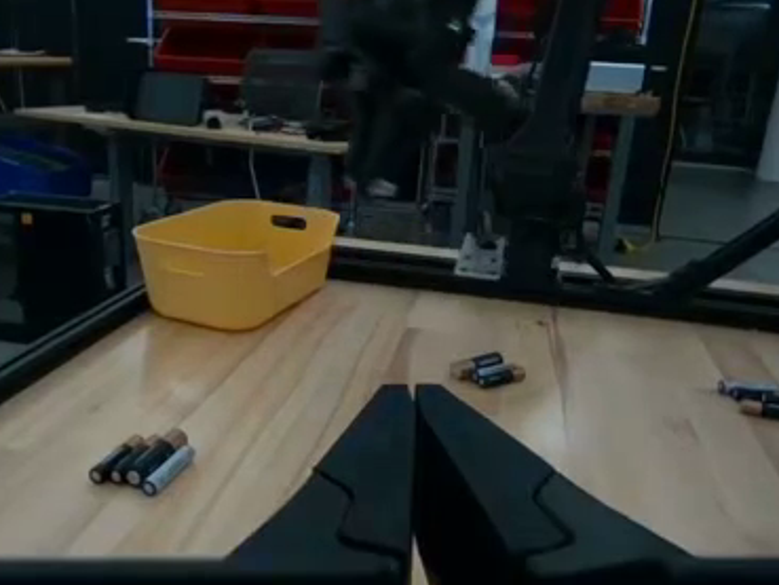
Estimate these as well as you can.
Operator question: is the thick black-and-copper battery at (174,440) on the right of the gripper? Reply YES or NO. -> NO
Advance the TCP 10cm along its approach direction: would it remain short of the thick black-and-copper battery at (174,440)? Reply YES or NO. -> YES
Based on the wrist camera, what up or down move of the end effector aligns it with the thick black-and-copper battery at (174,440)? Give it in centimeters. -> down: 17.1
